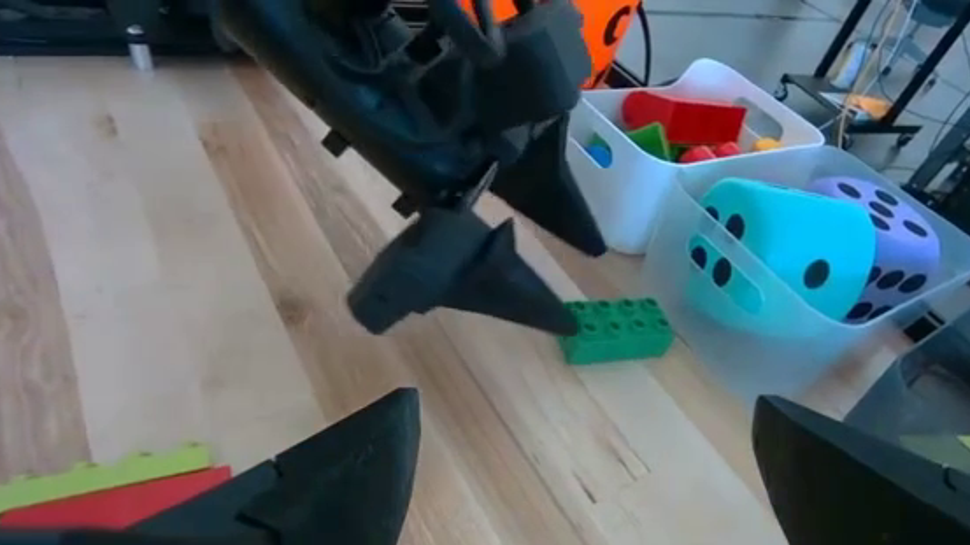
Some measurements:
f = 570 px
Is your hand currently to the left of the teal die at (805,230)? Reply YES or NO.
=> YES
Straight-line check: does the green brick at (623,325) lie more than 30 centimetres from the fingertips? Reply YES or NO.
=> NO
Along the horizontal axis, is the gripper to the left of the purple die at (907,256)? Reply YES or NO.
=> YES
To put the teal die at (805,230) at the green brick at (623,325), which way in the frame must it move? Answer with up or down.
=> down
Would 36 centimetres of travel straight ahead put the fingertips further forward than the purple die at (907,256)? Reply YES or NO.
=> YES
